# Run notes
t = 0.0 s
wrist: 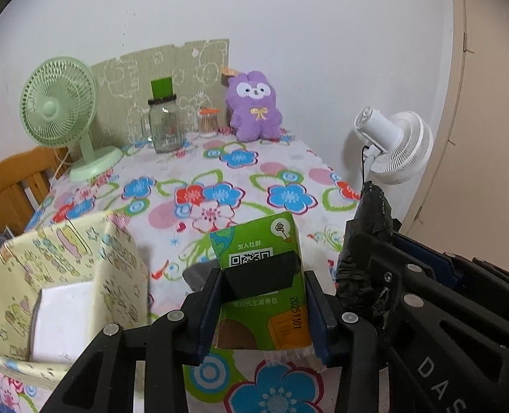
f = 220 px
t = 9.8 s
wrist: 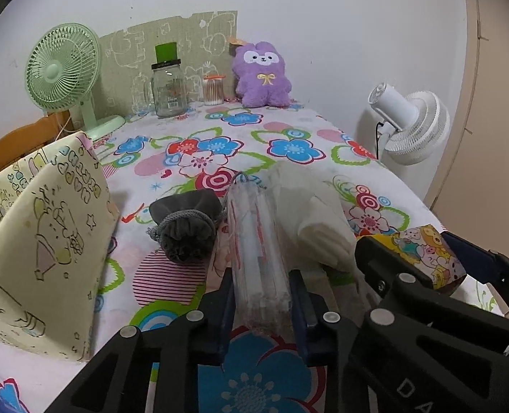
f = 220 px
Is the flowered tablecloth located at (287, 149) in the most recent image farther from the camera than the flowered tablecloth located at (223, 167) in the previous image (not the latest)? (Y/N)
N

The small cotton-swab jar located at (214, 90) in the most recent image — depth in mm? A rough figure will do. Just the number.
517

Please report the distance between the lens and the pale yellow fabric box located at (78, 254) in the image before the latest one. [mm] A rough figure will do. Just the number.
182

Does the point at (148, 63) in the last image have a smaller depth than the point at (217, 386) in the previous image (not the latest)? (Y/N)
N

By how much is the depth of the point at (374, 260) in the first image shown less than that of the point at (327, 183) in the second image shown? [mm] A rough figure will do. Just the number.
147

